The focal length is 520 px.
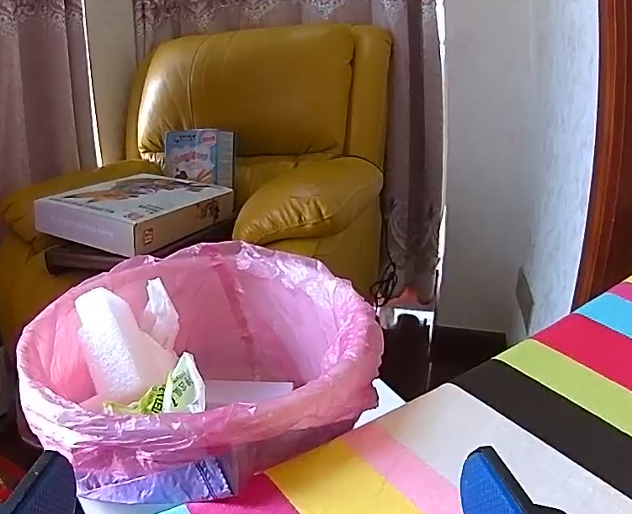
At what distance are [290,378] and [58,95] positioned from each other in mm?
1326

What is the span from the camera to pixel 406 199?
68.19 inches

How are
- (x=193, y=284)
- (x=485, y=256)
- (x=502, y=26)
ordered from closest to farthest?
1. (x=193, y=284)
2. (x=502, y=26)
3. (x=485, y=256)

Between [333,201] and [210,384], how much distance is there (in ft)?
1.921

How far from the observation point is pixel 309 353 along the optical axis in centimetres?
42.4

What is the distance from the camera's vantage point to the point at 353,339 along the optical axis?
0.307 m

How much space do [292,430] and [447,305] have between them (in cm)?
148.4

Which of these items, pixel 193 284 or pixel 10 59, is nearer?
pixel 193 284

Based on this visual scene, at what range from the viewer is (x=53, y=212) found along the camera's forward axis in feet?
3.325

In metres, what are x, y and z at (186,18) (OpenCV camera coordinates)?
(-0.461, -0.907, 1.765)

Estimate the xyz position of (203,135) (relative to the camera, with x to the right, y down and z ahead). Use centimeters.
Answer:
(-29.2, -32.6, 133.2)

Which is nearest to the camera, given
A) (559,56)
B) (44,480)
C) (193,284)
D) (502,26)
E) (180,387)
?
(44,480)

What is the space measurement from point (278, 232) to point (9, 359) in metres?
0.836

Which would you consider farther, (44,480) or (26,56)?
(26,56)

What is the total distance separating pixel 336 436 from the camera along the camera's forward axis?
27.7 cm

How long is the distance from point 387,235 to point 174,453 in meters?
1.597

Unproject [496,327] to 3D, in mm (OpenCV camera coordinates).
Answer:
(586, 215, 1606)

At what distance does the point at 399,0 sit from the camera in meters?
1.519

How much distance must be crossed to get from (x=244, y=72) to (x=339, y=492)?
1416 millimetres

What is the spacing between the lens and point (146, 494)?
23.3 centimetres

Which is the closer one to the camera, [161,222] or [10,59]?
[161,222]

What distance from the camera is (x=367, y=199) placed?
47.18 inches

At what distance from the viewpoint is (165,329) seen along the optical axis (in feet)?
1.312
